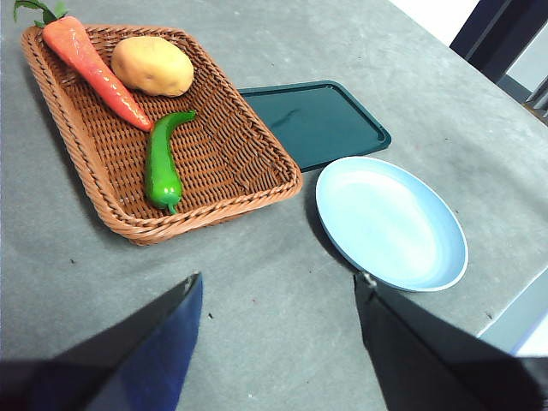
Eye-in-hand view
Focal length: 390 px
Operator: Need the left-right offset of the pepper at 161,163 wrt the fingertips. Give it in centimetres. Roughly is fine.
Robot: 11 centimetres to the left
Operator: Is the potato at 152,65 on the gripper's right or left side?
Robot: Left
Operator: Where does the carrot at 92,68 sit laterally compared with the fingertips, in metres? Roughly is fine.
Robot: 0.19 metres to the left
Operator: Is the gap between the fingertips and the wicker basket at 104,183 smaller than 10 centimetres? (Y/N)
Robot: N
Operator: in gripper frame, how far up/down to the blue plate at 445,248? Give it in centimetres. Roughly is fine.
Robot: 15 centimetres down
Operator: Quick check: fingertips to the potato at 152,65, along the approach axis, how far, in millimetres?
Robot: 342 millimetres
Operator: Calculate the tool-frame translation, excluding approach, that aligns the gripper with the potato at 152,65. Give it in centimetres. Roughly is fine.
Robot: 14 centimetres to the left / 7 centimetres up
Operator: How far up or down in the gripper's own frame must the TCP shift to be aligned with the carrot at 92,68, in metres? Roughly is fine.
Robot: 0.06 metres up
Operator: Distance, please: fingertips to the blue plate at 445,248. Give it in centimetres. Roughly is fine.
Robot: 41 centimetres
